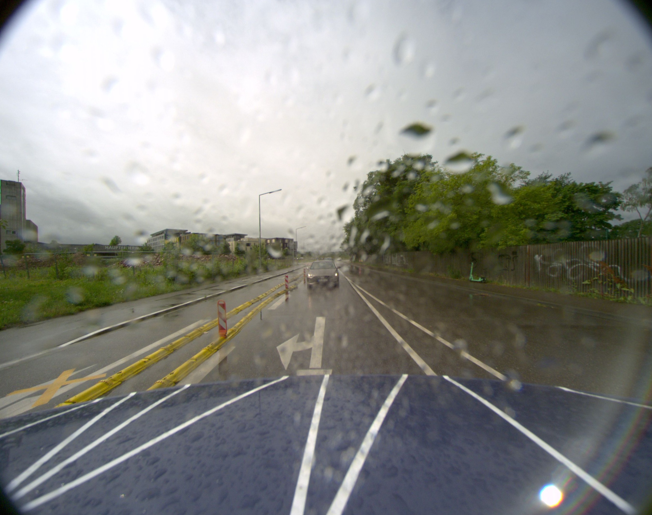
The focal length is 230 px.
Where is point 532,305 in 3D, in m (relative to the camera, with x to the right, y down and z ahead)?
(7.21, 1.67, 8.04)

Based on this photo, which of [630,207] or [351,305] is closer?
[351,305]

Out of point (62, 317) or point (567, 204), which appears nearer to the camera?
point (62, 317)

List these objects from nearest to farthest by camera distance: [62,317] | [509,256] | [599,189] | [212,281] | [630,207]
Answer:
[62,317] → [509,256] → [212,281] → [599,189] → [630,207]

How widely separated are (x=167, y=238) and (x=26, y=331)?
750cm

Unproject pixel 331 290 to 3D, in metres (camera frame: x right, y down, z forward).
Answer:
(0.29, 1.69, 11.93)

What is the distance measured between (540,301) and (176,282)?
1607cm

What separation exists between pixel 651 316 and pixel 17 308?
1758cm

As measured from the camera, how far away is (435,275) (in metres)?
18.9

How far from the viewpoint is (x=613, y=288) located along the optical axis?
775 cm

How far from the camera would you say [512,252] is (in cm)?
1175

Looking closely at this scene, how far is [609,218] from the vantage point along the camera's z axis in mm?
41652

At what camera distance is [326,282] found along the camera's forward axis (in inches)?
476

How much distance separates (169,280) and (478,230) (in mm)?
17332

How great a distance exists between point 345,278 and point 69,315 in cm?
1512

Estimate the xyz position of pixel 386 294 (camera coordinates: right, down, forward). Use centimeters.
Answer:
(282, 171, 1075)

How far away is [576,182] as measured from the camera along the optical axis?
43.5 meters

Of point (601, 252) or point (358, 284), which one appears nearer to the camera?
point (601, 252)

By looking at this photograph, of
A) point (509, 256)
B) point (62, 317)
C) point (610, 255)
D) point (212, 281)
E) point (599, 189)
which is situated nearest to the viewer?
point (62, 317)

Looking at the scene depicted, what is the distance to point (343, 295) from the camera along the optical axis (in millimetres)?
10069

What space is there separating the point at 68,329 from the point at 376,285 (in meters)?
12.5

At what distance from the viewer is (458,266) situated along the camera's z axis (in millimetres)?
15990

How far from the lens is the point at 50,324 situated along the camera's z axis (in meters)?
6.11
